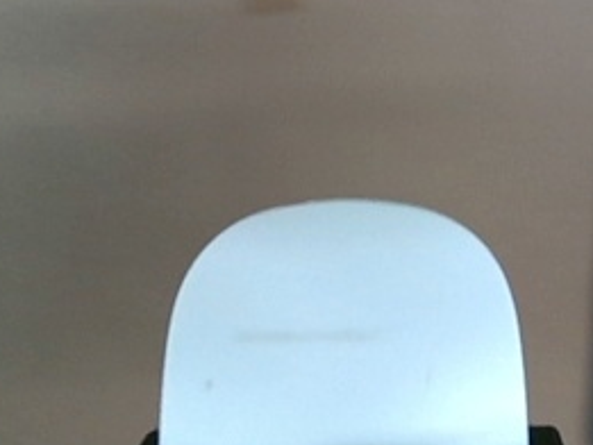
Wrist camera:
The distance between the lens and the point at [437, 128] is 14.6 inches.
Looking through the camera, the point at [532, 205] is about 14.8 inches away.
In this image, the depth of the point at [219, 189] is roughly 15.5 inches.
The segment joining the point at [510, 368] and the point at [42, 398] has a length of 13.4 inches.
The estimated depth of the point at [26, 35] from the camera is 15.1 inches.
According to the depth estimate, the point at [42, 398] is 17.4 inches from the camera.
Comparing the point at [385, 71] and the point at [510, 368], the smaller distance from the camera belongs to the point at [510, 368].
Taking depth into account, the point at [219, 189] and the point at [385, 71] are 3.5 inches apart.
